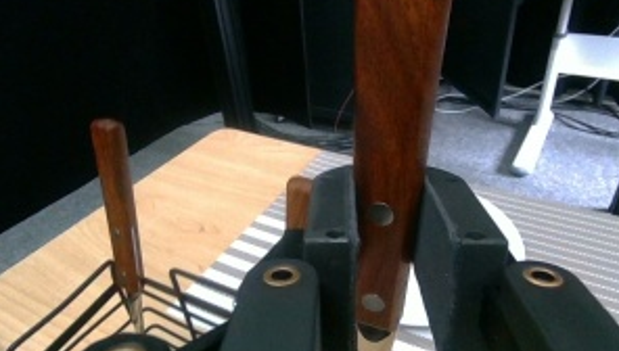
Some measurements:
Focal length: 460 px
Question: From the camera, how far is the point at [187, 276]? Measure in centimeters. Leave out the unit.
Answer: 43.4

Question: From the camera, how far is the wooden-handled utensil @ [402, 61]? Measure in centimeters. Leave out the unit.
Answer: 7.8

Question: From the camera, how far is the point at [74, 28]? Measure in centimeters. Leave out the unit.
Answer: 128.6

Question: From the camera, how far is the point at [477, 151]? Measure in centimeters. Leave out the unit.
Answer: 174.0

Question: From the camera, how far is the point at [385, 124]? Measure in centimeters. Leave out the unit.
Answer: 8.4

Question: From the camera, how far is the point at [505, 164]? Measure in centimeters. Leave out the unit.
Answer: 164.8

